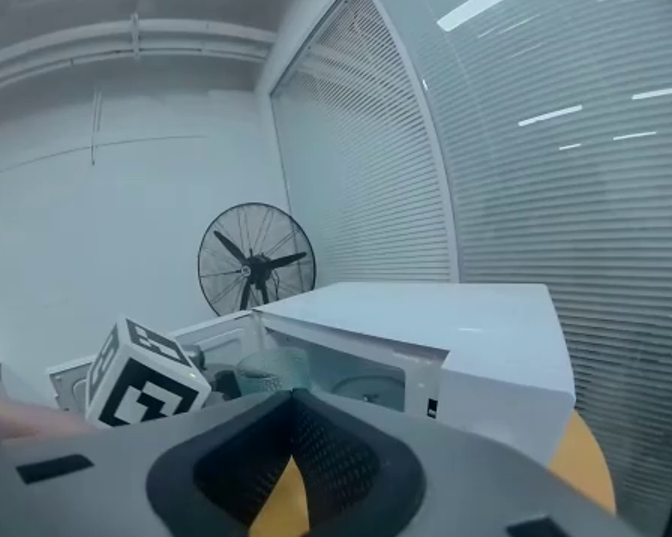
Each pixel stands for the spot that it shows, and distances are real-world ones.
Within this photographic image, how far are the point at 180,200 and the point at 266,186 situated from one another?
2.124 feet

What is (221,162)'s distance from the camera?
4.827ft

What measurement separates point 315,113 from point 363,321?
130.8 centimetres

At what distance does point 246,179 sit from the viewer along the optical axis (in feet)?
5.168

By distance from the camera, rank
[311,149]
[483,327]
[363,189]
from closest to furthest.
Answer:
[483,327] → [363,189] → [311,149]

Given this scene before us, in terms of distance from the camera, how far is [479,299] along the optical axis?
31.1 cm

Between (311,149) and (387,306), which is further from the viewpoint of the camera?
(311,149)

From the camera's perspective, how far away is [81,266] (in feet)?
2.992

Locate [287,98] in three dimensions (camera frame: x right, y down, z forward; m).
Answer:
(-0.285, -1.171, 1.336)

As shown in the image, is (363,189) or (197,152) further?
(197,152)

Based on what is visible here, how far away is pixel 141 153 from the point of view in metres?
1.149

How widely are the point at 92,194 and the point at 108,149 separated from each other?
1.165 ft

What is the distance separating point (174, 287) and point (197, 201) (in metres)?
0.625

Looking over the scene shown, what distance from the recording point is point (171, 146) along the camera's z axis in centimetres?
127.0

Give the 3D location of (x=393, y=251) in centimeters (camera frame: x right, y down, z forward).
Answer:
(24.4, -7.3, 97.0)

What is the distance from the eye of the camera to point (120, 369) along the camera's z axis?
0.089m

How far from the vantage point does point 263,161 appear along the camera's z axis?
1647mm

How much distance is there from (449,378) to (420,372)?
0.050 metres

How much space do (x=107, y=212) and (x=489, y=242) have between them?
6.628ft

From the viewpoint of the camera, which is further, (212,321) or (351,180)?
(351,180)

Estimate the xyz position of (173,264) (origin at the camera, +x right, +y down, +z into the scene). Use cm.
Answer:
(-107.9, -3.7, 127.4)

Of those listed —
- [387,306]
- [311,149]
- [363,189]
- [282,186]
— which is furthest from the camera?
[282,186]

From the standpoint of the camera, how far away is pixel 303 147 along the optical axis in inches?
51.59
